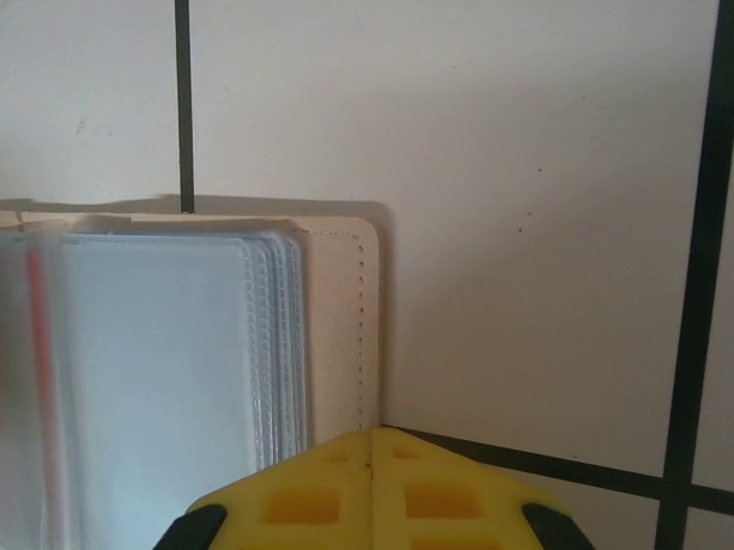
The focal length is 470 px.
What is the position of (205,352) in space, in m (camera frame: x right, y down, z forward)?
(-0.034, 0.016, 0.098)

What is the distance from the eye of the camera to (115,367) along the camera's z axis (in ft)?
0.360

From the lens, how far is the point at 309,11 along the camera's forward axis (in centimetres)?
9.0

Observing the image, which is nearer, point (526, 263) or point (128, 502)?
point (526, 263)

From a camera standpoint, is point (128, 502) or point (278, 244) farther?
point (128, 502)

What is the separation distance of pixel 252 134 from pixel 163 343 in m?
0.049

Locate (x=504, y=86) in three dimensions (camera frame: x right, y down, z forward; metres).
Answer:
(0.023, -0.031, 0.079)

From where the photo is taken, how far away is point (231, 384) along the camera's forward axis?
0.315 ft

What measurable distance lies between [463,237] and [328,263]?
2.6cm

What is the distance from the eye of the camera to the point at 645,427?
76 millimetres

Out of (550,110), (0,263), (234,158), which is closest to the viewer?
(550,110)

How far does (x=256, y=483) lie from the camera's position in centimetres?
6.9

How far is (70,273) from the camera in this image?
0.370 ft

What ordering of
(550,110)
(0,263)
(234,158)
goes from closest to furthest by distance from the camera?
(550,110) < (234,158) < (0,263)

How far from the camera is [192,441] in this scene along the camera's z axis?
103mm

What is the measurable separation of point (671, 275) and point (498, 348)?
2.9 cm

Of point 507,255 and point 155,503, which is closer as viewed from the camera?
point 507,255

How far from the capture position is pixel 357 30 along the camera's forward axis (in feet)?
0.286

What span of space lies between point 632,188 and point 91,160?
0.390ft

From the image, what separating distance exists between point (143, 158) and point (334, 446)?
79mm

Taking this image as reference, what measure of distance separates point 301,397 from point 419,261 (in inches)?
1.40

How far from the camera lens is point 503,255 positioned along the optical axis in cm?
8.2

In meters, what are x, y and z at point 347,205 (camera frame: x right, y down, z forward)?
(-0.004, -0.013, 0.092)
